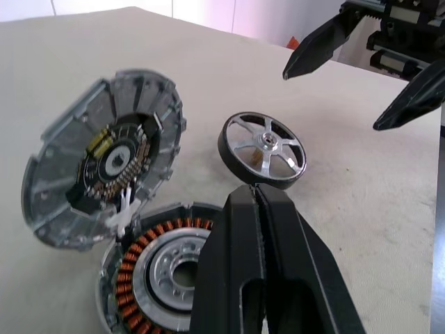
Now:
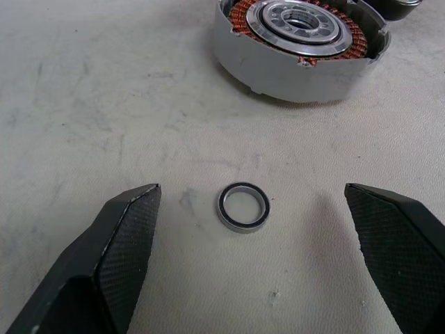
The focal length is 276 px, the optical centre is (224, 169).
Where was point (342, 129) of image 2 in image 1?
out of view
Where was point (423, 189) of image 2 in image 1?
out of view
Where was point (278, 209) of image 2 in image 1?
out of view
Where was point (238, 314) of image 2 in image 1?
out of view
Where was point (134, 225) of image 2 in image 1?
on the gripper
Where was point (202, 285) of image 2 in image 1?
out of view
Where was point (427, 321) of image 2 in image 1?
on the gripper
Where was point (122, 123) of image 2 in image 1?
out of view
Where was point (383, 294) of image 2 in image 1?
on the gripper
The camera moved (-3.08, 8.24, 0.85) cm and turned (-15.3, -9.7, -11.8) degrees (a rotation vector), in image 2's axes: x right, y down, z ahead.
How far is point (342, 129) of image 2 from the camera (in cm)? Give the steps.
Match in image 1: out of view, so can't triangulate
Estimated depth ≈ 13.8 cm
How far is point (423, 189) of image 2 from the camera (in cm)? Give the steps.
Match in image 1: out of view, so can't triangulate
Estimated depth ≈ 12.1 cm
